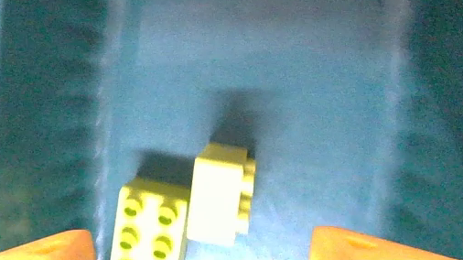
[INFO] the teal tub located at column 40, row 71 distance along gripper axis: 64 mm.
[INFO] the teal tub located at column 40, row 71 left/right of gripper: Left.
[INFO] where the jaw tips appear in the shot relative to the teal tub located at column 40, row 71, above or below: Below.
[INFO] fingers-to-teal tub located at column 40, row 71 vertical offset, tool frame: Up 26 mm.
